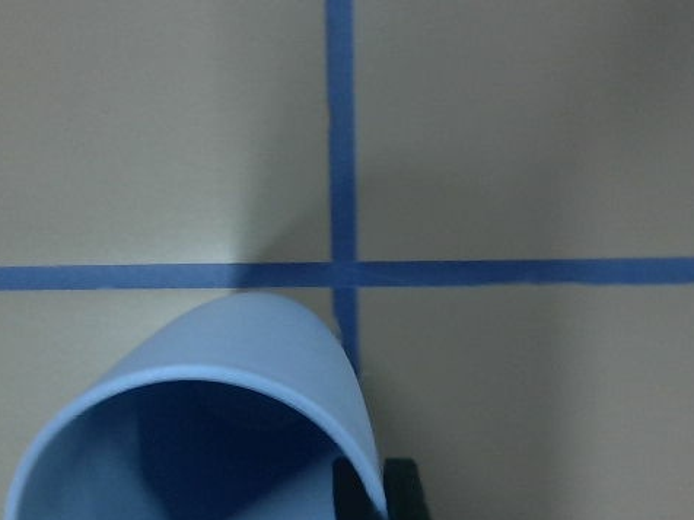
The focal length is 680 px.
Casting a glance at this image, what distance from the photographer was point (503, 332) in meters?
0.25

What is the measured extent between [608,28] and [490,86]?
43 millimetres

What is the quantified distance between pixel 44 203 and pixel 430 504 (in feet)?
0.64

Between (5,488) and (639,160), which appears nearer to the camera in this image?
(639,160)

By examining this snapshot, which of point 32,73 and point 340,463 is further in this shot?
point 32,73

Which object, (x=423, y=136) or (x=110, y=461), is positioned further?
(x=423, y=136)

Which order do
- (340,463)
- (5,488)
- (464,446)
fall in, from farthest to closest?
(5,488)
(464,446)
(340,463)

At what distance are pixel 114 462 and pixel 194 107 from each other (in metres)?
0.13

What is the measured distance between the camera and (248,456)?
236 mm

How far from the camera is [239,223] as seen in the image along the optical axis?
0.26 m

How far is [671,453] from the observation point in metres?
0.26

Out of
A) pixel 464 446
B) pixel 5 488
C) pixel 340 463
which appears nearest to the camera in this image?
pixel 340 463

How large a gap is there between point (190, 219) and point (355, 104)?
76mm

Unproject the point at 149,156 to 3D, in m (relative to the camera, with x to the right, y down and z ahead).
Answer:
(-0.075, -0.039, 0.254)

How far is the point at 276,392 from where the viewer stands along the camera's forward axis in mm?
139

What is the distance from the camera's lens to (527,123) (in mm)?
239

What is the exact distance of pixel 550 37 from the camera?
0.766 ft

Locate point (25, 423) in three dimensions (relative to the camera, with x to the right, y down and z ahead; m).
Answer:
(-0.136, 0.069, 0.281)

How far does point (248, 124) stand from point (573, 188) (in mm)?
119

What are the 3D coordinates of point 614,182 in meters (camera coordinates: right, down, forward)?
(0.093, -0.027, 0.240)

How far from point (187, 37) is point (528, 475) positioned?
0.687 feet

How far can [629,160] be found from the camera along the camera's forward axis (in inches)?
9.39

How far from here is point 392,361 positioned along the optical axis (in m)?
0.26
